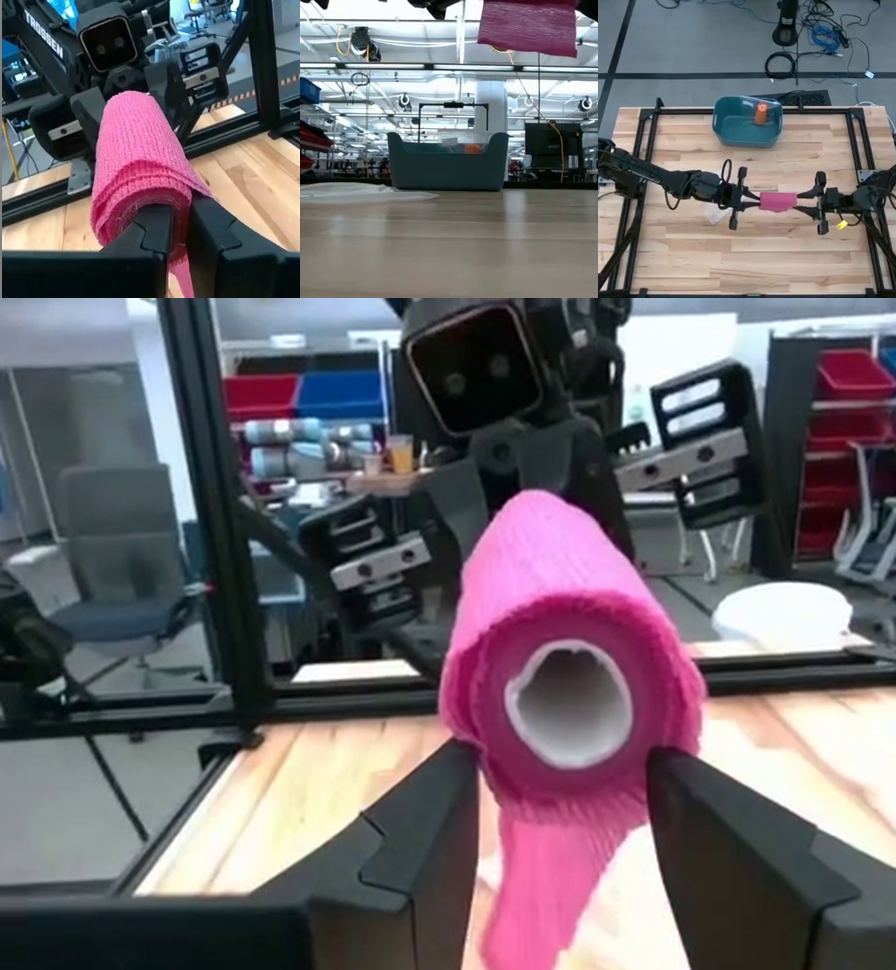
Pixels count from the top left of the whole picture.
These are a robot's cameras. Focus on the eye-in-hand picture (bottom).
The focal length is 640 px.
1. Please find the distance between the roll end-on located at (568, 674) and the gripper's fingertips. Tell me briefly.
Straight-line range from the fingertips to the roll end-on located at (568, 674): 1.6 centimetres.
